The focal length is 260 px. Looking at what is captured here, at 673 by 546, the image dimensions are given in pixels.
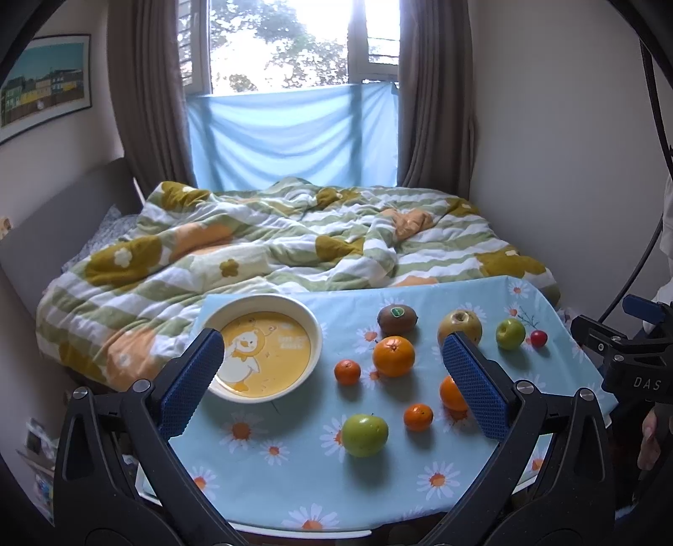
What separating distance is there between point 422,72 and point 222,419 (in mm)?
1587

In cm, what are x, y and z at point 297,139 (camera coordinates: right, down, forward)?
(-22.6, -71.2, 145.3)

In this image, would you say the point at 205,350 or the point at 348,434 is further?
the point at 348,434

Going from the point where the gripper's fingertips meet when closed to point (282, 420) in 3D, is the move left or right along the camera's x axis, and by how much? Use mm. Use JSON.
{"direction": "left", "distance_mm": 67}

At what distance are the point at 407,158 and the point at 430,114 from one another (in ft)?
1.024

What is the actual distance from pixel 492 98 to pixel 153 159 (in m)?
1.911

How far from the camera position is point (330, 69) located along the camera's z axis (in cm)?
124.9

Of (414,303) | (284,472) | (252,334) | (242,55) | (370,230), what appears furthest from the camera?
(242,55)

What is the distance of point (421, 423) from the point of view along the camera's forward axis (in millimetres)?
249

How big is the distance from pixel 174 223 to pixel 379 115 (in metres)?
1.284

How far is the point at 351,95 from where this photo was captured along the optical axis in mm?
1324

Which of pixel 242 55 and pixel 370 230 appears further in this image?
pixel 242 55

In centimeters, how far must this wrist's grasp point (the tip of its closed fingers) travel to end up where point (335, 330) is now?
29.3

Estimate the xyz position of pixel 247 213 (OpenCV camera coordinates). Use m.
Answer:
(-0.347, -0.172, 0.990)

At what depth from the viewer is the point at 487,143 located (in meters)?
1.119

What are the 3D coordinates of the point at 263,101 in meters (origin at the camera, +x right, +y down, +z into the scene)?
(-0.423, -0.923, 1.300)

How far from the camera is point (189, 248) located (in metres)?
0.853

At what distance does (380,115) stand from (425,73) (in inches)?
15.98

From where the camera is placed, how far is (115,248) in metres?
0.704

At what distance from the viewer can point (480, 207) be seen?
1.288 m

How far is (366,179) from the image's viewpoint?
5.358 feet

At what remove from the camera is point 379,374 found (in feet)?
1.115

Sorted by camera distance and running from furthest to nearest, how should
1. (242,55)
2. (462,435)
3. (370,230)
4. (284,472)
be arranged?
(242,55) > (370,230) > (462,435) > (284,472)

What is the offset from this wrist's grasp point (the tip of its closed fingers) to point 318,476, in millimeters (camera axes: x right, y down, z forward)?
(-19, 221, 89)

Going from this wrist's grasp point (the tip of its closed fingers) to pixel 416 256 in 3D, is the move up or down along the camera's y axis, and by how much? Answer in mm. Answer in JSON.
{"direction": "up", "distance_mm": 36}

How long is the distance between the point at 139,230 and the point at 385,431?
1141 millimetres

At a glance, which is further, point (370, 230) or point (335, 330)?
point (370, 230)
